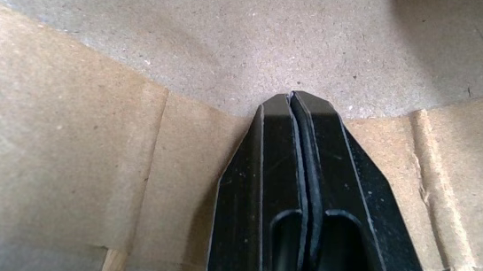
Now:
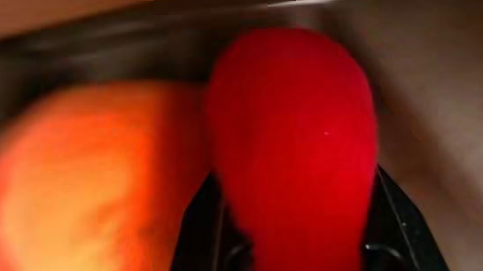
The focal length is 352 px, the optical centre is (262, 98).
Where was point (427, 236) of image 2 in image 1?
on the gripper
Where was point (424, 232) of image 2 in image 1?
on the gripper
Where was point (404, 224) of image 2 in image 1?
on the gripper
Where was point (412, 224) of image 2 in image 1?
on the gripper
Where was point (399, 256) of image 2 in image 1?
on the gripper
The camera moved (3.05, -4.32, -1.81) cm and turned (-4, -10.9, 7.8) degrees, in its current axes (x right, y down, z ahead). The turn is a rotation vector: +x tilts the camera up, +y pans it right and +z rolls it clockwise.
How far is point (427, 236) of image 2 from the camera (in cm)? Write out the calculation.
Same point in image 1: it moves with the camera, so can't triangulate
Depth by eye ≈ 6.3 cm
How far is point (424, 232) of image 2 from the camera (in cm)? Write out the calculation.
Same point in image 1: it moves with the camera, so can't triangulate
Depth by eye ≈ 6.3 cm
